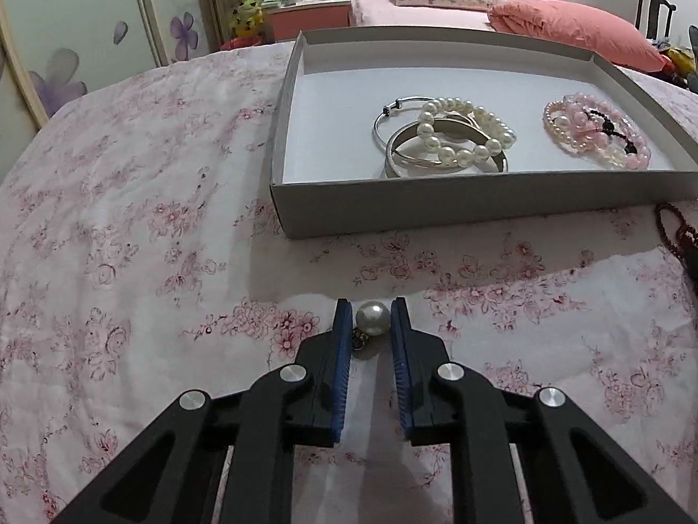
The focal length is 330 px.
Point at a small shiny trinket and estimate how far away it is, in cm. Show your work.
Pixel: (373, 317)
Edges: (372, 301), (372, 336)
Apparent span = 336 - 301 = 35 px
Physical span ~ 1.4 cm
Depth = focal length * physical span / apparent span = 330 * 1.4 / 35 = 13.2 cm
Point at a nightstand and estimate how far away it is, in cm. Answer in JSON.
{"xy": [314, 14], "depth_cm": 155.1}
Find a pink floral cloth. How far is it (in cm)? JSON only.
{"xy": [129, 271], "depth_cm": 13.9}
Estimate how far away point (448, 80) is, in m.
0.256
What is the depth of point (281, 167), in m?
0.148
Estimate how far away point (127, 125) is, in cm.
23.4
